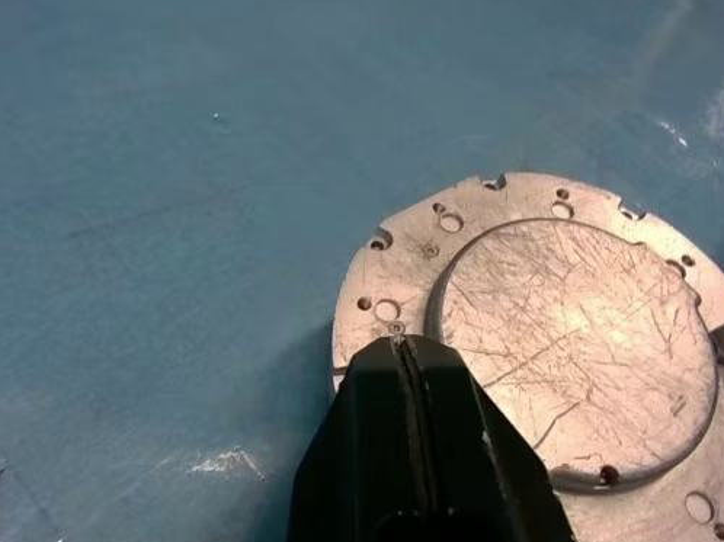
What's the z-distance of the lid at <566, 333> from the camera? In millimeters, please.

109 mm

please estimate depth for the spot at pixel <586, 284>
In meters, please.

0.116 m

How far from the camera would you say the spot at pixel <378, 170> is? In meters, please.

0.204 m

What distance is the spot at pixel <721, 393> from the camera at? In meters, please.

0.114 m

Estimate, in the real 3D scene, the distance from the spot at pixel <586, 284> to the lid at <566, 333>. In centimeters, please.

1.3 cm

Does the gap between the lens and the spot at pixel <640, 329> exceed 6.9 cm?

Yes

